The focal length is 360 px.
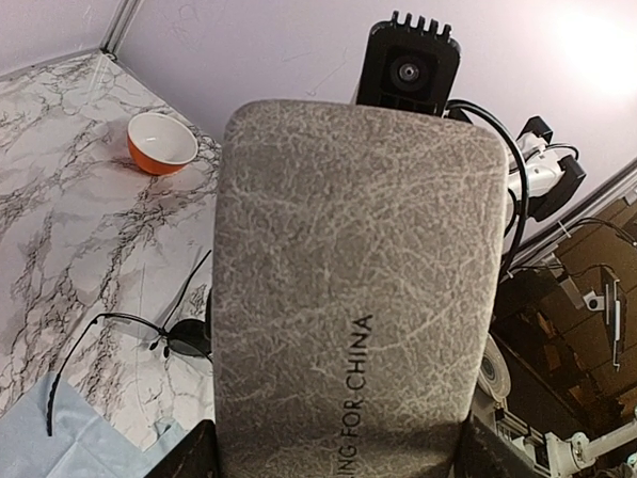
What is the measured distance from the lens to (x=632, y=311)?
2.662m

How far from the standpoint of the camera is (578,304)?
732mm

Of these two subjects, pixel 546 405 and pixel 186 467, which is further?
pixel 546 405

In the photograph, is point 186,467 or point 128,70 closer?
point 186,467

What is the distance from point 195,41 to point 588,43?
30.39 inches

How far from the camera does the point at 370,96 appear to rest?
0.453 ft

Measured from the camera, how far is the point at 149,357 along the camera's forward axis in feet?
1.155

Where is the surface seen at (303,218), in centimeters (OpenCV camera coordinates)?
(-0.3, -0.4, 7.3)

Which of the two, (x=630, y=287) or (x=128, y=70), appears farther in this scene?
(x=630, y=287)

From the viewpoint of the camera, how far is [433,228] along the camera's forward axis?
0.238ft

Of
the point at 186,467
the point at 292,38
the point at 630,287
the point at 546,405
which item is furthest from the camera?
the point at 546,405

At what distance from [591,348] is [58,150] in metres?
4.475

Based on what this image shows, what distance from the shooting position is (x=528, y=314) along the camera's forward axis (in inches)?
119.28

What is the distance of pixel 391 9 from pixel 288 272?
64.1cm

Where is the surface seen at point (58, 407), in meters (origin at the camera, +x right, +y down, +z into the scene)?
(-0.249, 0.155, 0.255)

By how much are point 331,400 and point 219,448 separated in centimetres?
3.5

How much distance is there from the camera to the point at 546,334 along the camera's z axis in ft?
10.190

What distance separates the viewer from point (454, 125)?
2.73 inches

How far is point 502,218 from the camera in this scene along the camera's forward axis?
0.072 metres

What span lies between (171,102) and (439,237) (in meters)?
0.793

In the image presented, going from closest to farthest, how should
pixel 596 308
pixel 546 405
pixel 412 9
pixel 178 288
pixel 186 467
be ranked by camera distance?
pixel 186 467
pixel 178 288
pixel 412 9
pixel 596 308
pixel 546 405

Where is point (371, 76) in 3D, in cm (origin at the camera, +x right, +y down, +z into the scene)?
(2.1, -6.5, 13.3)

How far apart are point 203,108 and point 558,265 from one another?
868mm
